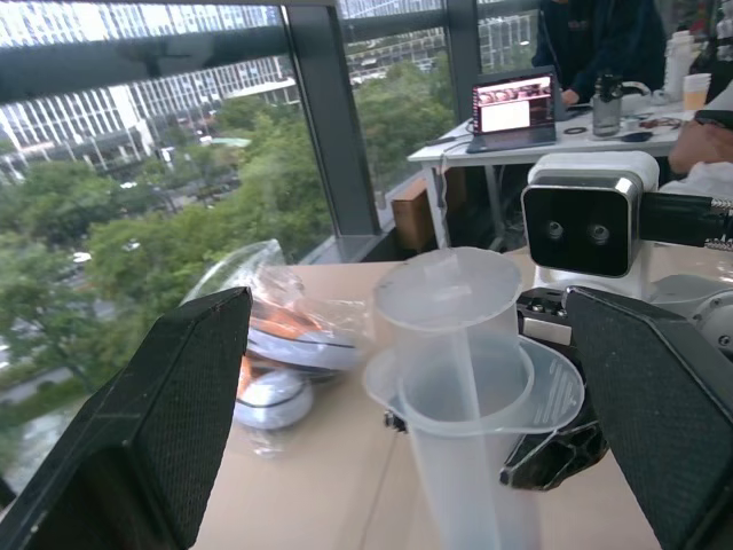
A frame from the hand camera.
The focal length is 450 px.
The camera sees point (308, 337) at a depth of 18.7 inches.
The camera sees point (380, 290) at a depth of 6.9 inches.
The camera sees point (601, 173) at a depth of 6.2 inches.
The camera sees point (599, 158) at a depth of 6.6 inches.
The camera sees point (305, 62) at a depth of 58.6 inches.
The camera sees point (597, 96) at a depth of 55.9 inches.
